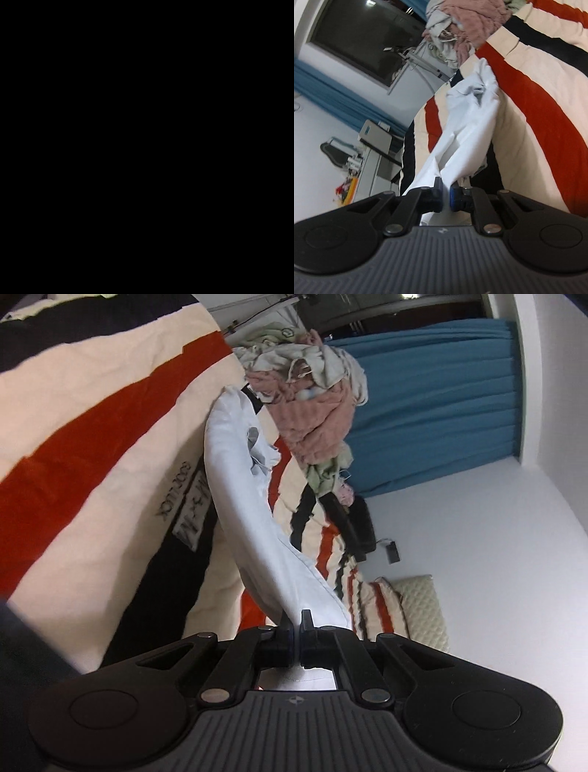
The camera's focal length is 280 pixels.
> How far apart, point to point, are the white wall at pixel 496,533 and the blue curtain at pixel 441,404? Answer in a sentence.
They're about 1.06 m apart.
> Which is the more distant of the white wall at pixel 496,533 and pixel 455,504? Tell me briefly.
Farther: pixel 455,504
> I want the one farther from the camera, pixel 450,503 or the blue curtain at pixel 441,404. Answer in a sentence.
Pixel 450,503 is deeper.
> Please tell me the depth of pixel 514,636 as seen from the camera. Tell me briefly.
1.23 m from the camera.
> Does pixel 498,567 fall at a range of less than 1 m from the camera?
no
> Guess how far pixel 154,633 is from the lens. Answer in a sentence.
I'd say 0.27 m.
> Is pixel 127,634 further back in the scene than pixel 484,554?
no
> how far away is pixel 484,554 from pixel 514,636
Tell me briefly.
Roughly 0.64 m in a straight line.
